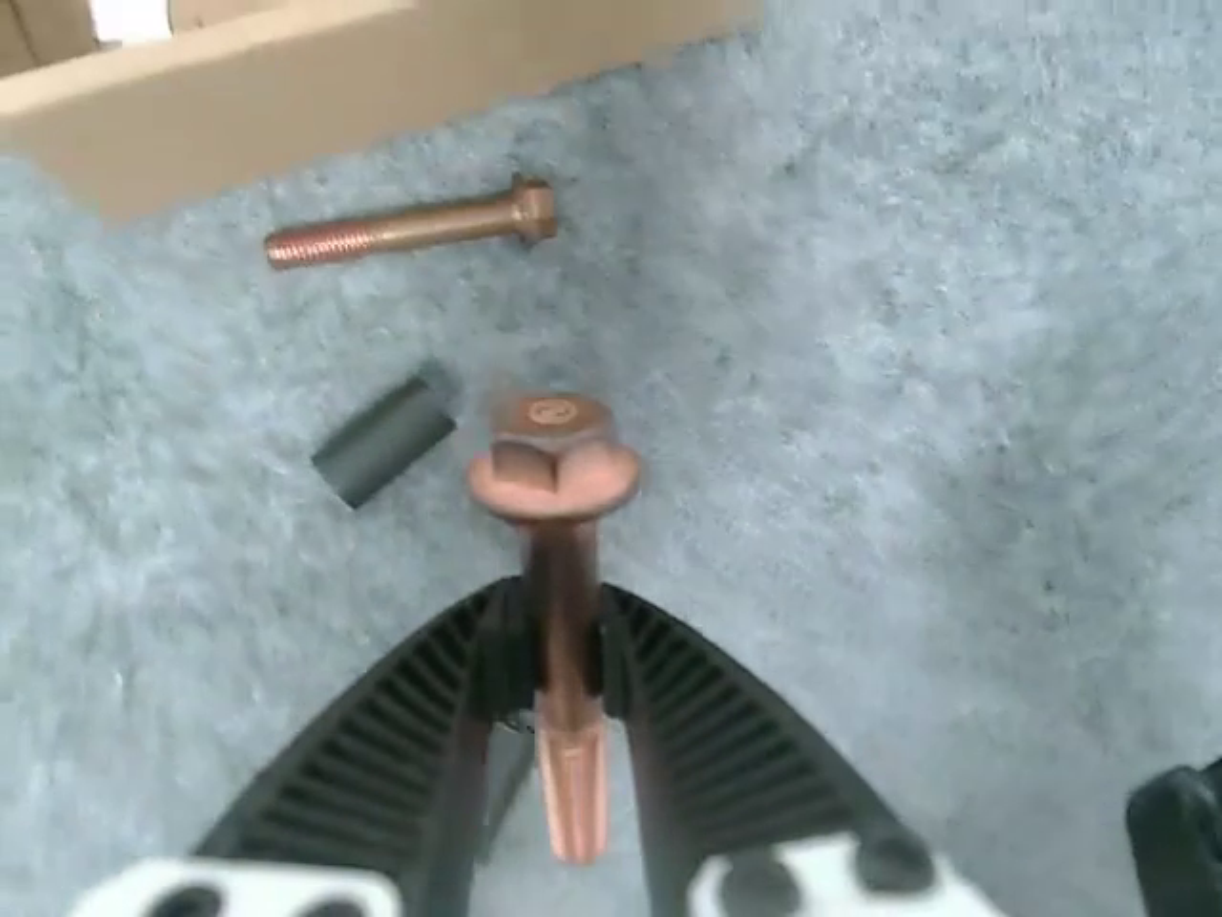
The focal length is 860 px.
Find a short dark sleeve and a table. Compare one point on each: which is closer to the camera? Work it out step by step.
Short dark sleeve: at (384, 438), depth ≈ 21.5 cm
Table: at (919, 381), depth ≈ 26.8 cm
Compare the depths: 21.5 < 26.8
Closer to the camera: short dark sleeve
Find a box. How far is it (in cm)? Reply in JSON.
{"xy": [344, 86], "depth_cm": 19.0}
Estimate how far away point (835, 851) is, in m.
0.08
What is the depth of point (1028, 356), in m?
0.28
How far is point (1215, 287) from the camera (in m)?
0.29
